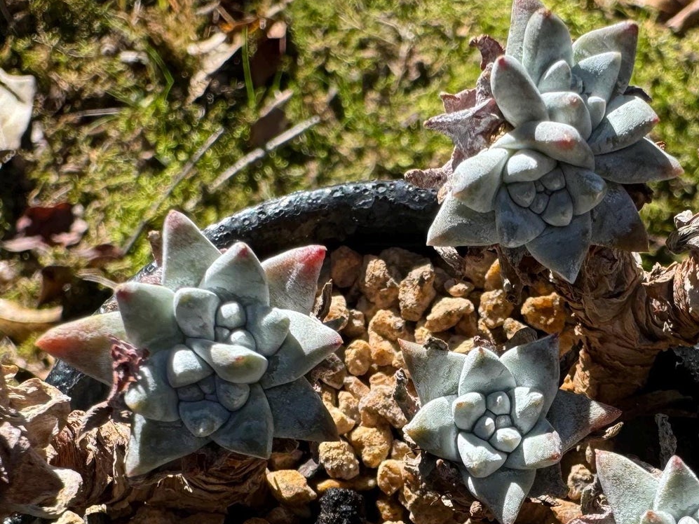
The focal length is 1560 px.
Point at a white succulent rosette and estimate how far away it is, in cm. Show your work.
Pixel: (213, 349)
Opposite edges: (43, 347), (336, 335)
Apparent size = sqrt((336 - 43)**2 + (347 - 335)**2) = 293 px
True size ~ 4.0 cm
Distance = focal length * true size / apparent size = 1560 * 4.0 / 293 = 21.3 cm
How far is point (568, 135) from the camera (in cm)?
20.3
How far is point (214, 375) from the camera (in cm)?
21.0
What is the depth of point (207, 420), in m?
0.208
